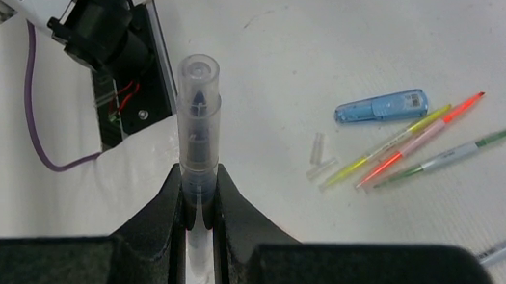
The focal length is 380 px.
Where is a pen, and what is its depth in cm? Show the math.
Pixel: (439, 125)
Edge pixels: (355, 186), (484, 93)
Size in the image = √((484 - 355)² + (186 - 93)²) = 159 px
Actual size ≈ 14.5 cm
Distance from the camera = focal length × actual size / size in the image = 380 × 14.5 / 159 = 34.7 cm
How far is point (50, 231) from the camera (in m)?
0.503
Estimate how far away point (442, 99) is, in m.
0.361
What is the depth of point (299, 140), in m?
0.407
